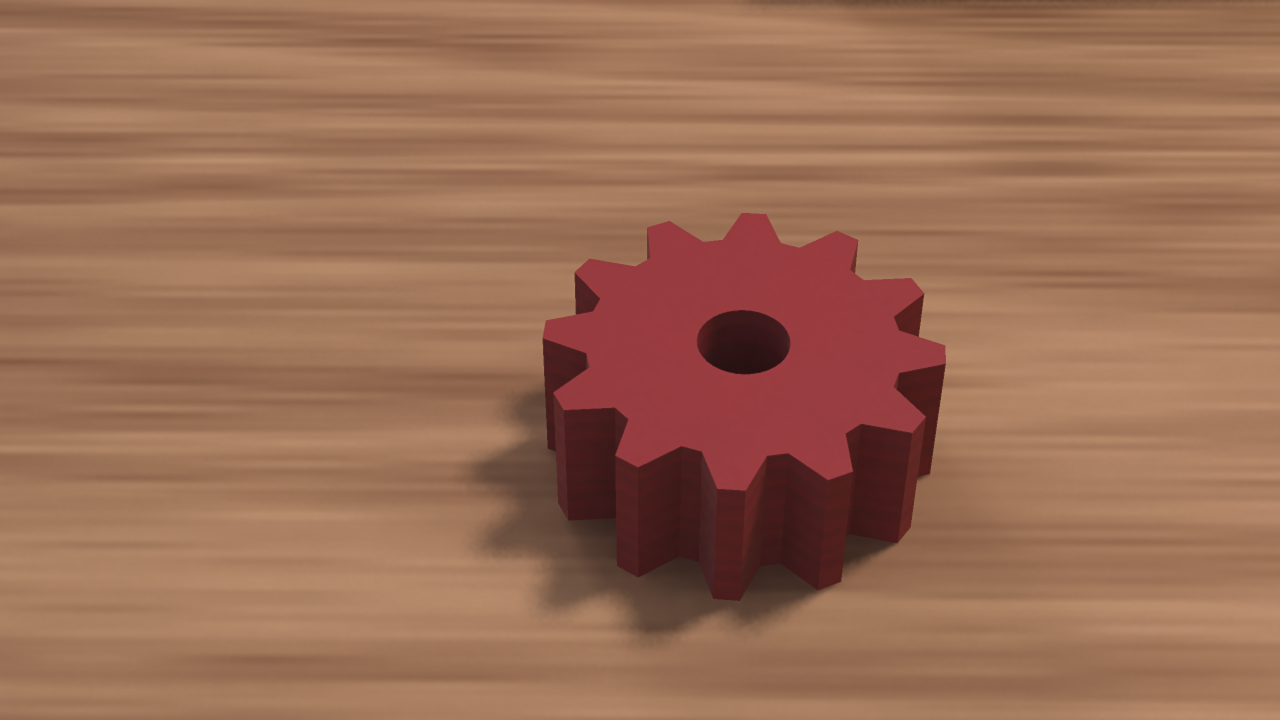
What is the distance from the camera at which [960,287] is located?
314mm

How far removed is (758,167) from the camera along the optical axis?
0.336m

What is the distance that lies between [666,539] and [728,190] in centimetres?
8.0

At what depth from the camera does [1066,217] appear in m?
0.326

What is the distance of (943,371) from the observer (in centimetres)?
27.1

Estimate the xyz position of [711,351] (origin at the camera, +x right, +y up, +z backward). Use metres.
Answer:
(0.010, 0.001, -0.282)

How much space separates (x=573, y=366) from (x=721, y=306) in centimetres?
2.2

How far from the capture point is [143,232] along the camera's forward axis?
32.4 centimetres

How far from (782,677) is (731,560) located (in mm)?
16

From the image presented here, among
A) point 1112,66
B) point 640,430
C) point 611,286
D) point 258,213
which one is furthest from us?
point 1112,66

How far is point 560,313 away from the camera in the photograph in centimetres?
31.0

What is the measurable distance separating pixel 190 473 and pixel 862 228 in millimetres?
112

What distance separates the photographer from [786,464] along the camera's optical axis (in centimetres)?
26.0

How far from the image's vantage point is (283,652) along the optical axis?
26.3cm

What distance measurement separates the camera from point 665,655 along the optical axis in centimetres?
26.3

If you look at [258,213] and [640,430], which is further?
[258,213]

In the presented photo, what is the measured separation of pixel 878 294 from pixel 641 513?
0.047 m

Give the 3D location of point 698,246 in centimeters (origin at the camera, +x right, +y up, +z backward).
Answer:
(0.8, 1.6, -28.8)

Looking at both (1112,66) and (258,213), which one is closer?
(258,213)

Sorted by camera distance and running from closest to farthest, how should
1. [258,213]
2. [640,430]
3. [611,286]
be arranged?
[640,430], [611,286], [258,213]

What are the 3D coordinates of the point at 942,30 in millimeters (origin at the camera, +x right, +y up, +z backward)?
(54, 59, -364)

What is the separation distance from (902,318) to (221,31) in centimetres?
14.9

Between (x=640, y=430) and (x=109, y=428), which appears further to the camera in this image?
(x=109, y=428)
